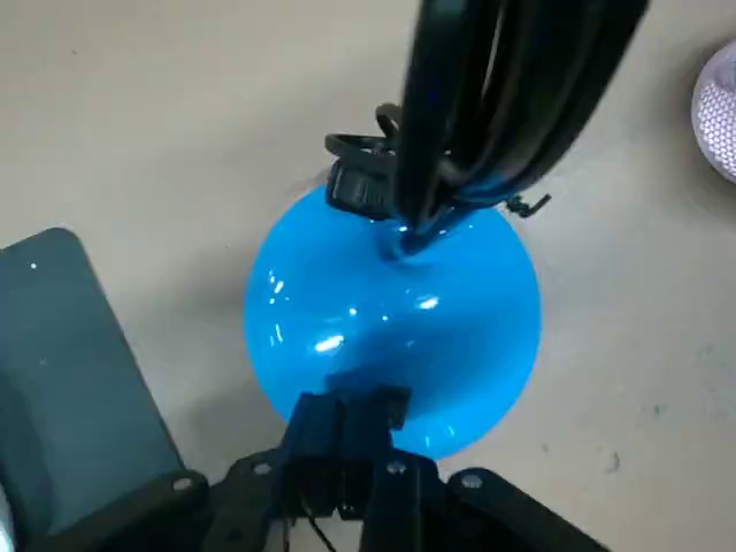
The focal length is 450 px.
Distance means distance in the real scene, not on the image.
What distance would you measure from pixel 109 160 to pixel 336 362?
14.4cm

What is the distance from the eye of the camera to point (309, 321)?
0.673 ft

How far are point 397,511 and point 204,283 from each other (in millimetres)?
159

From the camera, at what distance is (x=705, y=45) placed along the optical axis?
0.748 ft

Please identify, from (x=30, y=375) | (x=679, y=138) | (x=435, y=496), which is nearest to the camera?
(x=435, y=496)

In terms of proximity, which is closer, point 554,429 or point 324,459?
point 324,459

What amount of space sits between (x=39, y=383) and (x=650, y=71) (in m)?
0.335

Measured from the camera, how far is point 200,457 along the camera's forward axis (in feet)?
0.683

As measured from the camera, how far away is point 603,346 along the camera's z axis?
0.725 feet

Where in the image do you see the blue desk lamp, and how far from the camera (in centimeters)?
[390, 321], 20.8 centimeters

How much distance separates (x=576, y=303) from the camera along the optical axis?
8.70 inches

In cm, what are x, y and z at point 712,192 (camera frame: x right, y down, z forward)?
(17.5, -4.5, 22.6)

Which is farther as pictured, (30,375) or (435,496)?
(30,375)

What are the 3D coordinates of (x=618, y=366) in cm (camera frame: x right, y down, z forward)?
(12.3, 4.3, 22.1)

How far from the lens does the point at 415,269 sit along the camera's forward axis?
0.206 meters

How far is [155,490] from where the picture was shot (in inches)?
3.54

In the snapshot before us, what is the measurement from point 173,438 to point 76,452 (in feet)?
0.143

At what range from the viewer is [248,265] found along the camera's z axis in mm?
212
